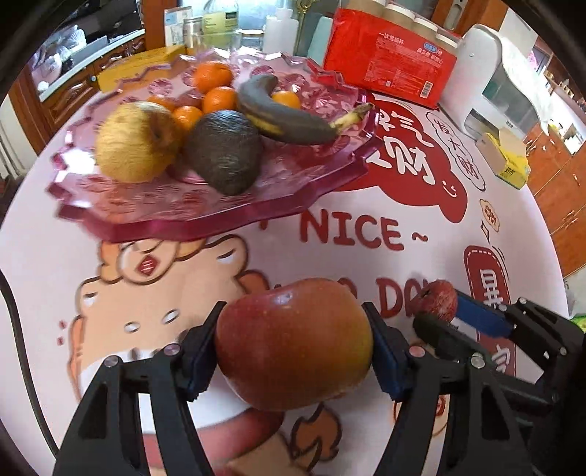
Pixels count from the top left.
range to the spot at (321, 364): 6.9 centimetres.
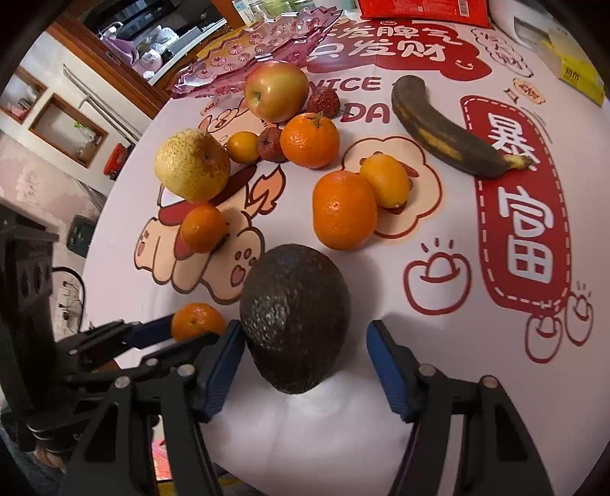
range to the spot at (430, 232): 13.4 centimetres.
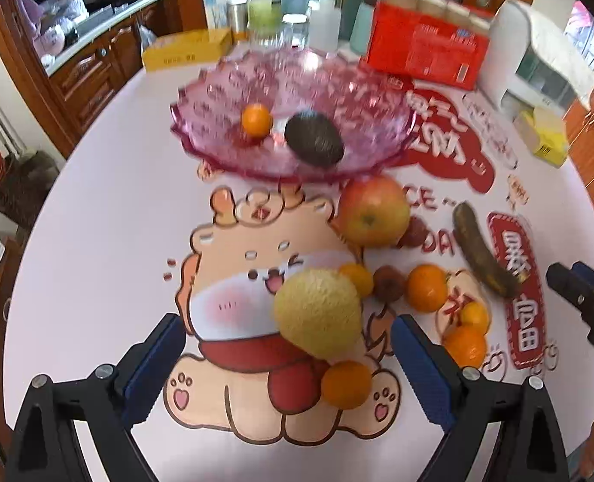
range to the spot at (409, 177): 30.5 centimetres.
